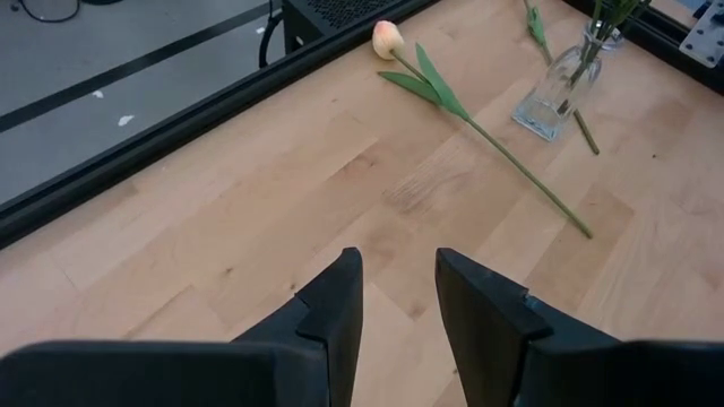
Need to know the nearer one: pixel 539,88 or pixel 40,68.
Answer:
pixel 539,88
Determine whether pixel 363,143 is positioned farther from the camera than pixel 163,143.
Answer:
Yes.
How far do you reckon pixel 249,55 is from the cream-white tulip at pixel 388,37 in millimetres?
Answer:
1458
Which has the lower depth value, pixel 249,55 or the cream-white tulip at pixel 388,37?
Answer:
cream-white tulip at pixel 388,37
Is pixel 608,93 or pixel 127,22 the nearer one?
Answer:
pixel 608,93
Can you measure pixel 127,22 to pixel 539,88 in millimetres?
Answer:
1933
